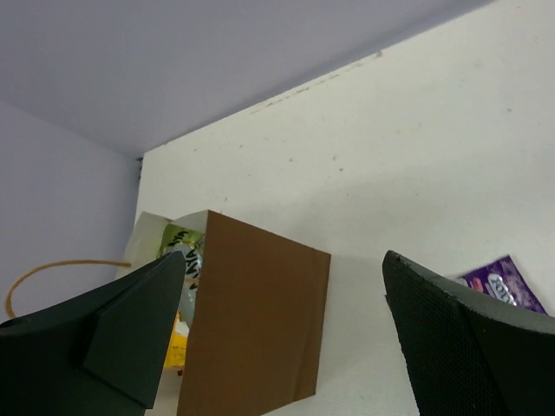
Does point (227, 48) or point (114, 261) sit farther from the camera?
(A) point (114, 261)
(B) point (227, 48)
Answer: A
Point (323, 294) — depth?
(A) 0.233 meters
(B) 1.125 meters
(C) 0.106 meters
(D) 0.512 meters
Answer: D
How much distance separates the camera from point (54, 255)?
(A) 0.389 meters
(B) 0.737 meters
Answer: B
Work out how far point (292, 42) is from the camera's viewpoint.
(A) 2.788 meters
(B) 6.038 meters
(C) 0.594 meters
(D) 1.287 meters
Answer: C
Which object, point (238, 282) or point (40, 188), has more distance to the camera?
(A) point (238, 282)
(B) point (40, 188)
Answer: B
